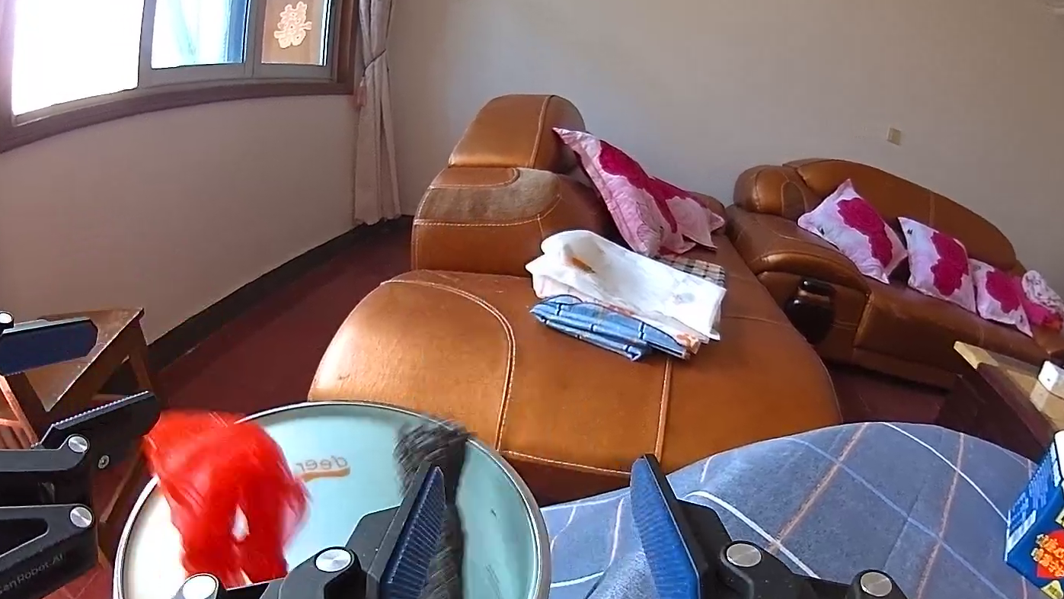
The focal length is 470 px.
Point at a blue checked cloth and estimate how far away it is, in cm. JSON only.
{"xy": [595, 324], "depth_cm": 83.0}
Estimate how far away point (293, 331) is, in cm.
163.6
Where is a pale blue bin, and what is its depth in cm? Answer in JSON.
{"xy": [341, 444], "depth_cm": 29.3}
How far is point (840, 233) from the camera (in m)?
1.660
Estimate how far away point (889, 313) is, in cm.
143.9
